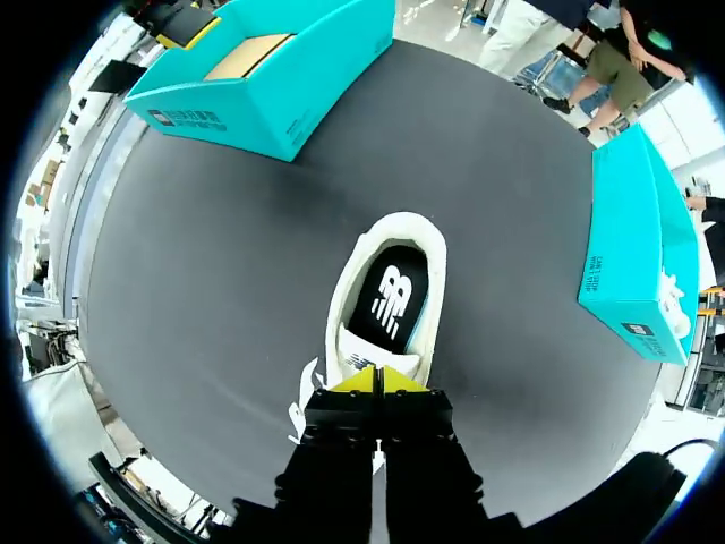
Operator: Would you say the black insole @ [387, 297] lies more than 0.15 m from where the camera is?
Robot: Yes
Operator: Distance from camera to pixel [571, 260]: does it exceed 0.6 m?
Robot: No
Operator: I want to know how far pixel [261, 467] is from the camera. I need it in m.
Robot: Estimated at 0.230 m.
